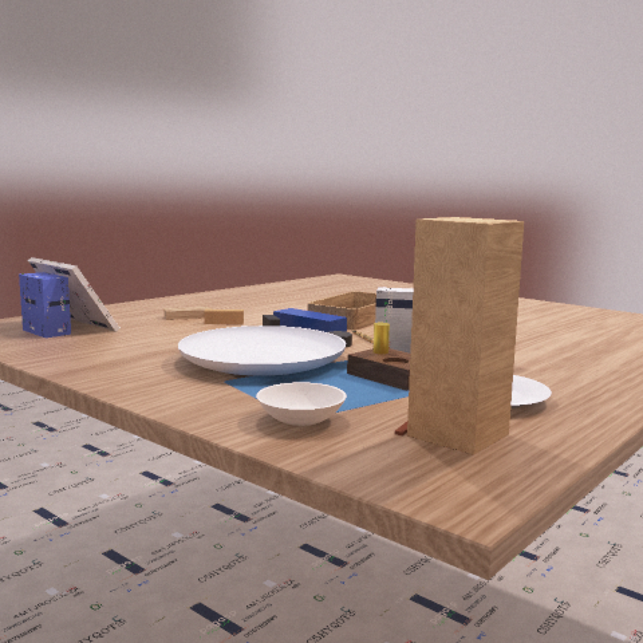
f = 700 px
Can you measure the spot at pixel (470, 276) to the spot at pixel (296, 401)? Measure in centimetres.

30 centimetres

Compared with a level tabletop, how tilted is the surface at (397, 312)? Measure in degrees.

90 degrees

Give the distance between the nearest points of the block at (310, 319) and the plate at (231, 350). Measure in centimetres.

9 centimetres

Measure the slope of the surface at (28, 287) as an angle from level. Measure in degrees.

90 degrees

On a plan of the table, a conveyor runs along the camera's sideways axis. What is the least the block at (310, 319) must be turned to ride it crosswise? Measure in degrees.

51 degrees

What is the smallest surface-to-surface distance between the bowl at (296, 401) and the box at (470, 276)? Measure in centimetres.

8 centimetres

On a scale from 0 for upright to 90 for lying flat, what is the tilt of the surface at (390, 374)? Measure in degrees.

1 degree

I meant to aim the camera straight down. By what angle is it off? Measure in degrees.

79 degrees

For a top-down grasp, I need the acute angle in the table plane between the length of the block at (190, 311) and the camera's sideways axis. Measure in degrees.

19 degrees

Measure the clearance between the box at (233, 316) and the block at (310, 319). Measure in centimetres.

6 centimetres

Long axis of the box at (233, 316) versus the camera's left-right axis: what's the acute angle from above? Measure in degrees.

2 degrees

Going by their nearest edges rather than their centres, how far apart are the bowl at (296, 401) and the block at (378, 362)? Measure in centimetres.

13 centimetres

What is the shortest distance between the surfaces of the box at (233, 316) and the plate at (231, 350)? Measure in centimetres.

16 centimetres

